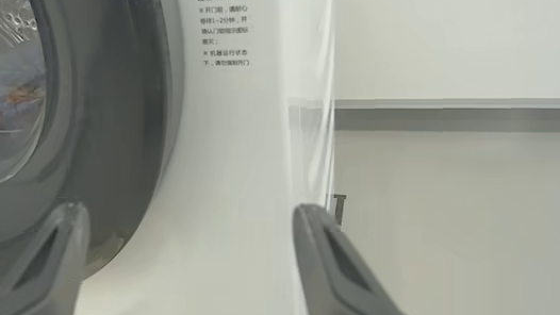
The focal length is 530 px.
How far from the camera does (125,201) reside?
344mm

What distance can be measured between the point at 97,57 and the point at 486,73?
0.87 meters

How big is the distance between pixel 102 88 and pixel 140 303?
0.24m

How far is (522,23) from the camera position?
97.9 centimetres

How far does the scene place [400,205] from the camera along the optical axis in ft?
3.08

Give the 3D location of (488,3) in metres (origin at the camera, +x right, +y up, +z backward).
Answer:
(0.333, 0.251, -0.965)

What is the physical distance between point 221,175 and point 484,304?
0.51 metres

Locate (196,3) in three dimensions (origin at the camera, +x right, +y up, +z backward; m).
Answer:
(-0.052, 0.093, -0.319)

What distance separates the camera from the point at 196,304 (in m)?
0.46

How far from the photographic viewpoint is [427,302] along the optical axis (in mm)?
740

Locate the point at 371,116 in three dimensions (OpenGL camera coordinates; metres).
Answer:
(0.191, 0.090, -1.224)

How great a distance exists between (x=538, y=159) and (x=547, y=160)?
0.051 ft

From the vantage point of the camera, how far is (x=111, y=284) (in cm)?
45.5

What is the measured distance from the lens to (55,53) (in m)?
0.32

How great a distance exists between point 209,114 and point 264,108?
38mm

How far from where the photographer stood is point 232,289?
17.31 inches

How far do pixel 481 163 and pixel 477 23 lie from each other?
9.67 inches

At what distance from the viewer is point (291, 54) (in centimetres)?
34.1
